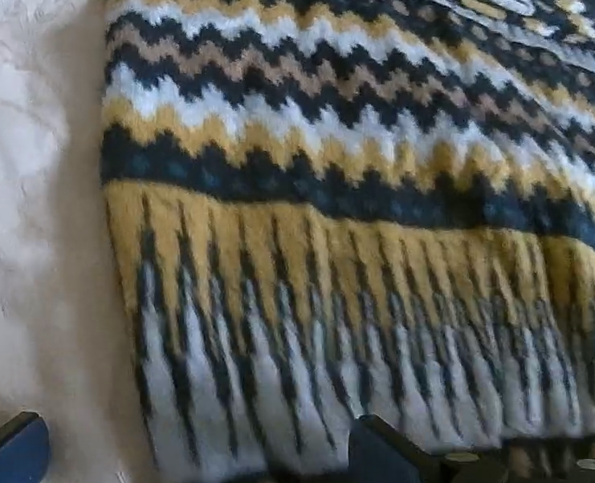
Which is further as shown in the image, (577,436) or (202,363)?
(577,436)

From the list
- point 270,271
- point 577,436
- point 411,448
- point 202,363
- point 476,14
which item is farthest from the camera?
point 476,14

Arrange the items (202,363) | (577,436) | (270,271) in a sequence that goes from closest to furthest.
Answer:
1. (202,363)
2. (270,271)
3. (577,436)

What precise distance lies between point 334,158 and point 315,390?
0.293 ft

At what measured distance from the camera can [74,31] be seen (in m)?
0.20

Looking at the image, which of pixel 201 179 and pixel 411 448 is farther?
pixel 201 179

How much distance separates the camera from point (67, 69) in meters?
0.19

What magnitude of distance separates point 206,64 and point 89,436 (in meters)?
0.14

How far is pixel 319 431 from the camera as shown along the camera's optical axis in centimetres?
15.8

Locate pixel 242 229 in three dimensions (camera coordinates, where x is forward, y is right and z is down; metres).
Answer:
(0.183, -0.017, -0.004)

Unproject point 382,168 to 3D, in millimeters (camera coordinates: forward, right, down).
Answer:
(225, 33, -28)

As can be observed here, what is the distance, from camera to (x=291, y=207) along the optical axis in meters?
0.20

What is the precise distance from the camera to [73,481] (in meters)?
0.14

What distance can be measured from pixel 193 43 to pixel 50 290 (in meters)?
0.11

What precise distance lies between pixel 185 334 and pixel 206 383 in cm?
1.4

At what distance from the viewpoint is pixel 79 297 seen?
156mm

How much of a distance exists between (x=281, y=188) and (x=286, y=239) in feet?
0.07

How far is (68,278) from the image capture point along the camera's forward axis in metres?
0.16

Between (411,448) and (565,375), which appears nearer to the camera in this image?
(411,448)

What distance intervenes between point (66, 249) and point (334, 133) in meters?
0.11

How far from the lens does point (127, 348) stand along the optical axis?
0.15m

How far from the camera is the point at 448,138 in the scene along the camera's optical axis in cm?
24.0

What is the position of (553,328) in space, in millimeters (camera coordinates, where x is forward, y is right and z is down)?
(223, 104, 33)
